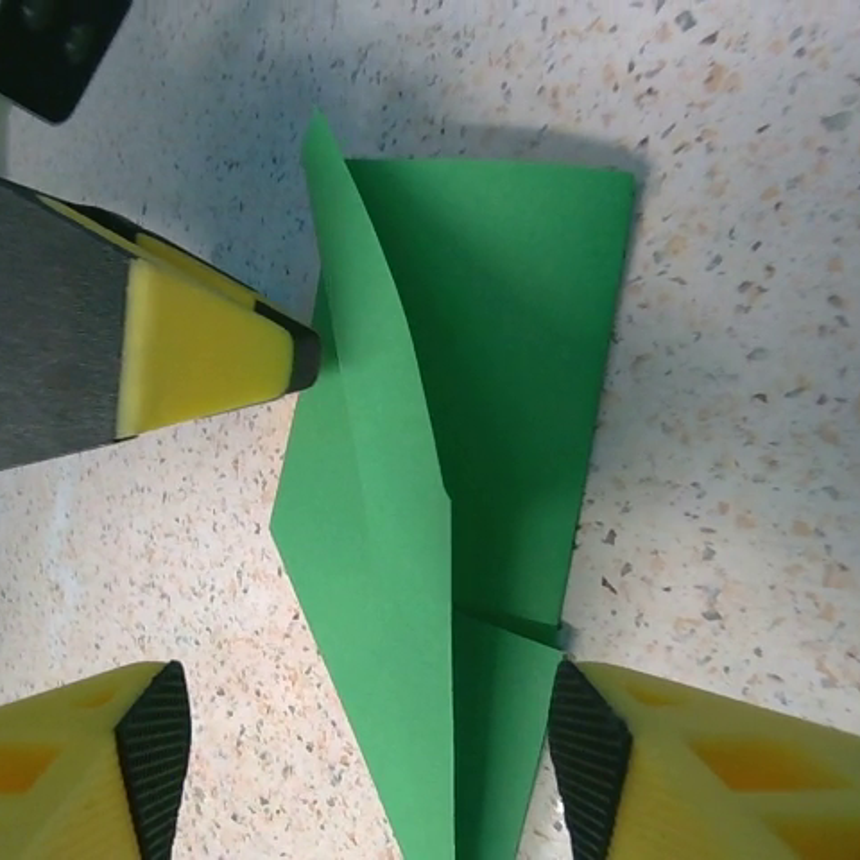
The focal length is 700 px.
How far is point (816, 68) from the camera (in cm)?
12.8
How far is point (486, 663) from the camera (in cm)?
16.6
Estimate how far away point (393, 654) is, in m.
0.18
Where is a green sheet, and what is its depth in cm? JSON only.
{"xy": [430, 497], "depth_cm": 16.0}
